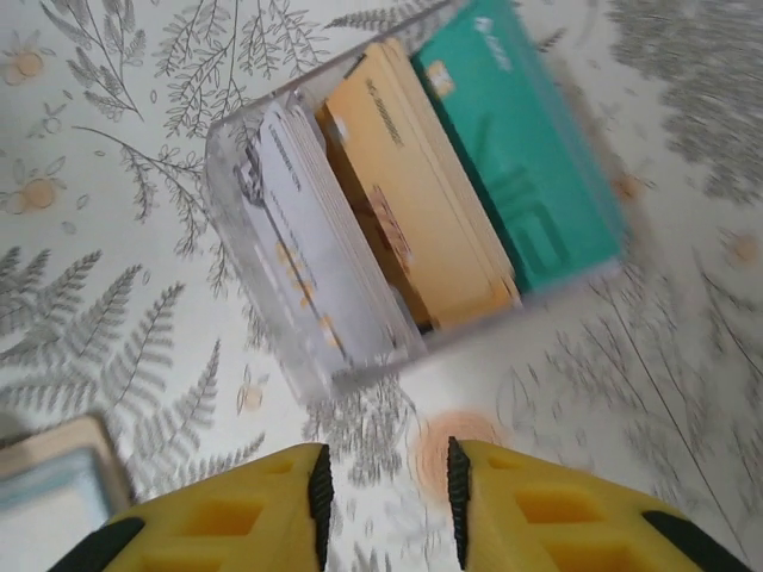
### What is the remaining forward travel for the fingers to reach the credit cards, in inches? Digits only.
3

